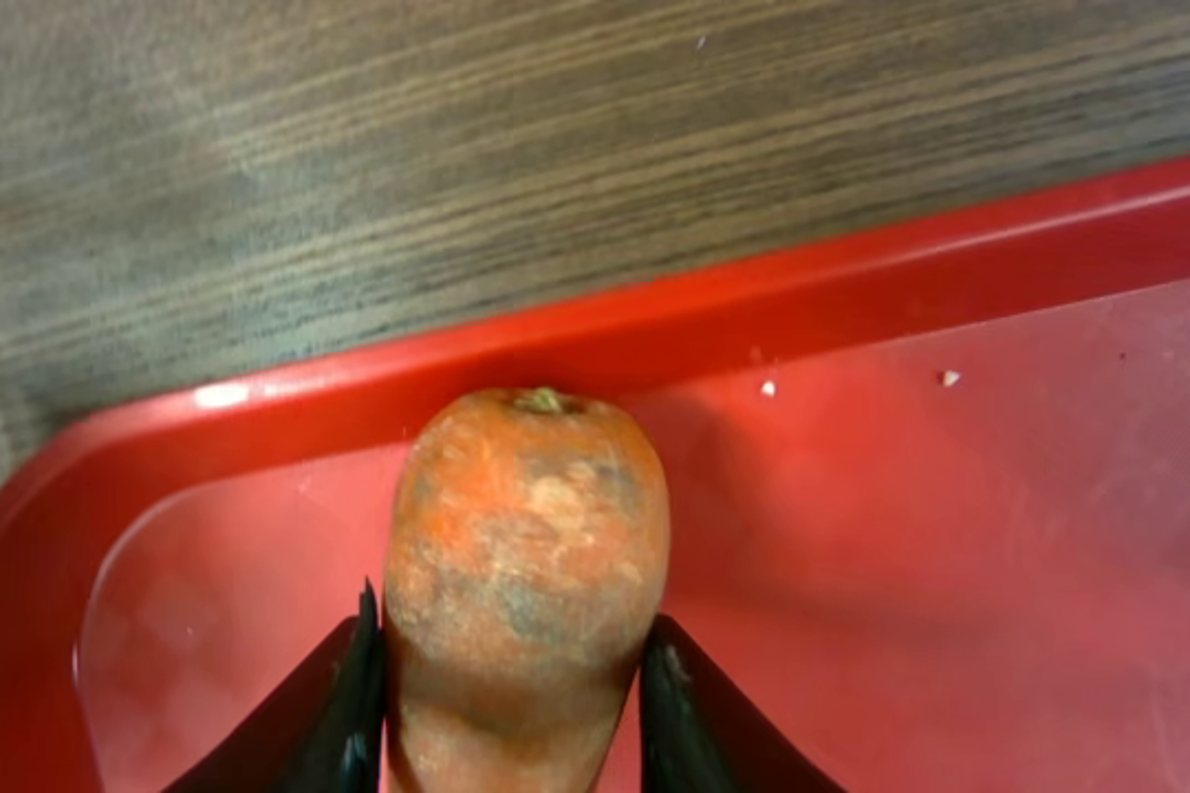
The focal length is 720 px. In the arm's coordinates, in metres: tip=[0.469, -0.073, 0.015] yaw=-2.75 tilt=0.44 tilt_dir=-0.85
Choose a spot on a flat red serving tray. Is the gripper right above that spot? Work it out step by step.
Flat red serving tray: at (161, 430)
Where the gripper would land: (507, 651)
Gap right in the picture ≈ -0.053 m
Gap up in the picture ≈ 0.027 m
Picture right, in the arm's axes = (cos(yaw), sin(yaw)) = (cos(-2.75), sin(-2.75)) = (-0.924, -0.382)
Picture up, in the arm's axes = (-sin(yaw), cos(yaw)) = (0.382, -0.924)
Move = gap right × picture right + gap up × picture up = -0.053 × (-0.924, -0.382) + 0.027 × (0.382, -0.924) = (0.059, -0.005) m
Goal = tip + move = (0.469, -0.073) + (0.059, -0.005) = (0.528, -0.078) m
Distance to move = √(0.059² + (-0.005)²) = 0.059 m
Lined up (within 0.02 m)? 0.059 ≥ 0.02, so no
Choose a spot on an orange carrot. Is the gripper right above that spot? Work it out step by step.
Orange carrot: at (525, 540)
Where the gripper would land: (507, 651)
Gap right in the picture ≈ 0.004 m
Gap up in the picture ≈ 0.017 m
Picture right, in the arm's axes = (cos(yaw), sin(yaw)) = (cos(-2.75), sin(-2.75)) = (-0.924, -0.382)
Picture up, in the arm's axes = (-sin(yaw), cos(yaw)) = (0.382, -0.924)
Move = gap right × picture right + gap up × picture up = 0.004 × (-0.924, -0.382) + 0.017 × (0.382, -0.924) = (0.003, -0.017) m
Goal = tip + move = (0.469, -0.073) + (0.003, -0.017) = (0.472, -0.090) m
Distance to move = √(0.003² + (-0.017)²) = 0.017 m
Lined up (within 0.02 m)? 0.017 < 0.02, so yes
